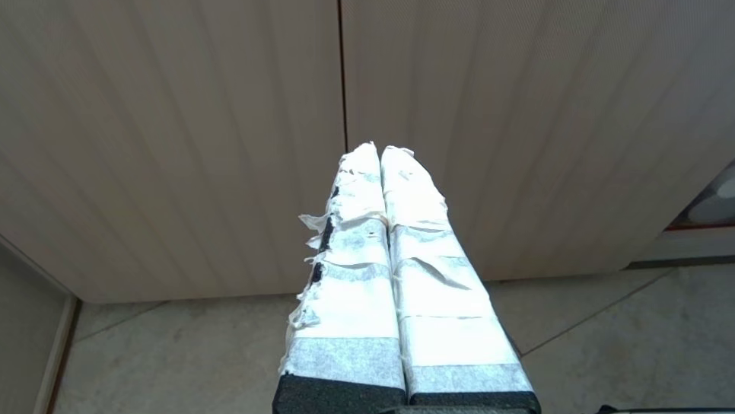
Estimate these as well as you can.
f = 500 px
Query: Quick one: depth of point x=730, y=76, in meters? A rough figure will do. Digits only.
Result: 0.45
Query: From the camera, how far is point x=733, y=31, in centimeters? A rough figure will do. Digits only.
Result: 40
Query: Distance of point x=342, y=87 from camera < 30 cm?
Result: no
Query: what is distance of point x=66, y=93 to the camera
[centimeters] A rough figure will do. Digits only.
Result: 39
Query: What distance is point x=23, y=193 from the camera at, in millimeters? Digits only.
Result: 503
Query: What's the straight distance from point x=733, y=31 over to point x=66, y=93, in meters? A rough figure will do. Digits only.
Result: 0.54
